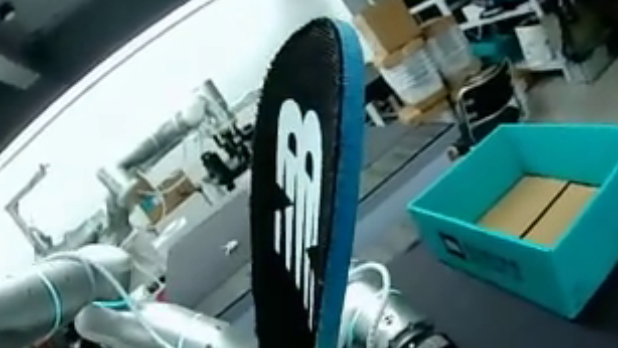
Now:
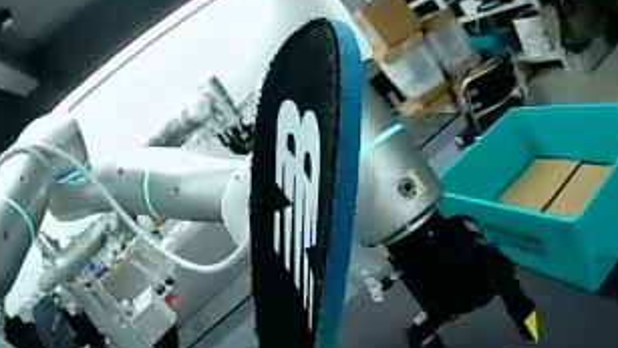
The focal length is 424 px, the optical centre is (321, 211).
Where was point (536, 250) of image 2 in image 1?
[514, 274]
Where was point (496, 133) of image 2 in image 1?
[485, 149]
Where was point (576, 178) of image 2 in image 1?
[562, 199]
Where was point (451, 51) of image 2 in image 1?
[452, 57]
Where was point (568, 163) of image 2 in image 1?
[556, 183]
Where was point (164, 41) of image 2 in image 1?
[165, 38]
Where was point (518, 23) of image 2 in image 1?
[520, 30]
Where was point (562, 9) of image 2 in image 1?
[565, 17]
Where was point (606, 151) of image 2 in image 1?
[594, 173]
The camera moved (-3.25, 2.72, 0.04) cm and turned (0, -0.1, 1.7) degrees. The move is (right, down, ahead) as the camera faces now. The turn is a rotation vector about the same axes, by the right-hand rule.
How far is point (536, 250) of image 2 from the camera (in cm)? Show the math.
Match in image 1: (514, 274)
Lens distortion: too large to triangulate
Depth ≈ 58.6 cm
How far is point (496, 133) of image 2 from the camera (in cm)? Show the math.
Match in image 1: (485, 149)
Lens distortion: too large to triangulate
Depth ≈ 84.0 cm
